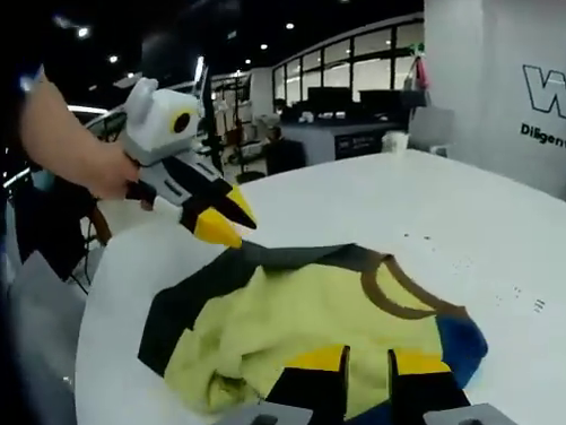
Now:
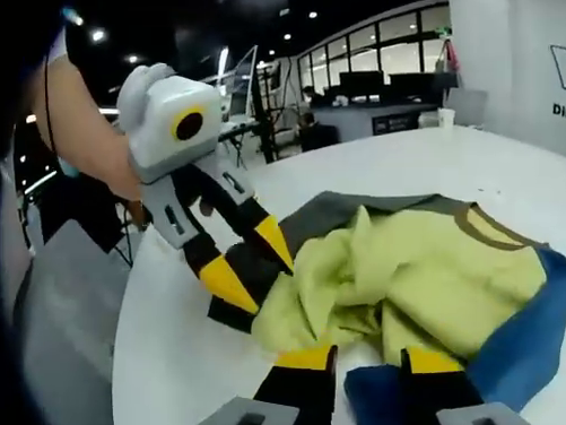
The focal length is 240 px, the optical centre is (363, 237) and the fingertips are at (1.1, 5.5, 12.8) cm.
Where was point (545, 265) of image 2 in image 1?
[444, 339]
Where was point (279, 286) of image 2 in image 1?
[182, 342]
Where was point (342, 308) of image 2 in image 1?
[222, 377]
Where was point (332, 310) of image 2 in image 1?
[215, 376]
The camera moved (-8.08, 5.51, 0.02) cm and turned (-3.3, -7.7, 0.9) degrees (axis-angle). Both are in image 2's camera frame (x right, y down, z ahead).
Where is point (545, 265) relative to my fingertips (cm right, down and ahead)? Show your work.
Same point in image 1: (444, 339)
Lens distortion: too large to triangulate
Depth by eye: about 19.8 cm
Right of the camera: about 19.1 cm
Down from the camera: about 2.9 cm
Offset = (right, down, depth) - fingertips = (19.1, 2.9, 19.8) - (1.1, 5.5, 12.8) = (18.0, -2.6, 7.0) cm
Between the fingers? no
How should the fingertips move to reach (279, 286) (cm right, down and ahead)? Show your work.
Same point in image 1: (182, 342)
Lens distortion: too large to triangulate
Depth by eye: about 20.2 cm
Right of the camera: about -7.5 cm
Down from the camera: about 4.4 cm
Offset = (right, down, depth) - fingertips = (-7.5, 4.4, 20.2) - (1.1, 5.5, 12.8) = (-8.6, -1.1, 7.4) cm
Between the fingers? no
